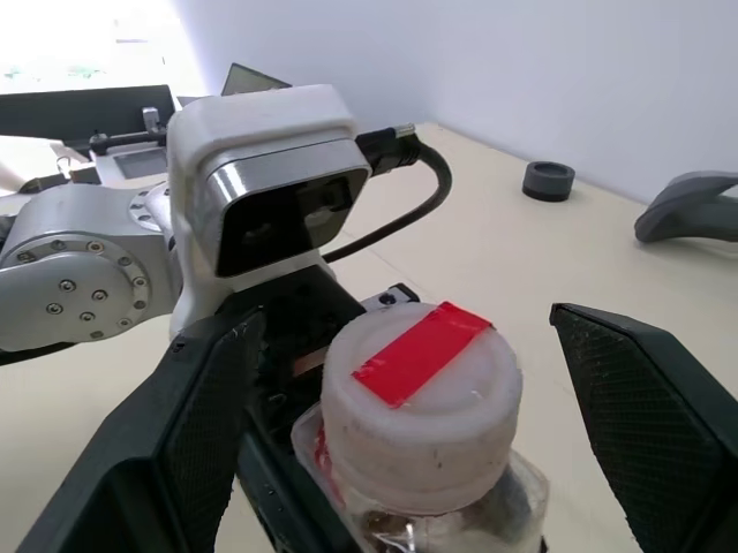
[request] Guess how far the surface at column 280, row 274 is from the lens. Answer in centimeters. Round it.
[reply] 15cm, roughly.
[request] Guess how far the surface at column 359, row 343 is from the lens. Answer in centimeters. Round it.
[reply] 10cm, roughly.
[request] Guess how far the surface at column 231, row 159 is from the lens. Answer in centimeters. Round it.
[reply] 10cm, roughly.
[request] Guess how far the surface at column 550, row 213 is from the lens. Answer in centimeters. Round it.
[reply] 57cm, roughly.
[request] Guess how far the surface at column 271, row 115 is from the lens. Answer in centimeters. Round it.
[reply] 11cm, roughly.
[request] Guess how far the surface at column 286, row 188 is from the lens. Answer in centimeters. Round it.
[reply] 10cm, roughly.
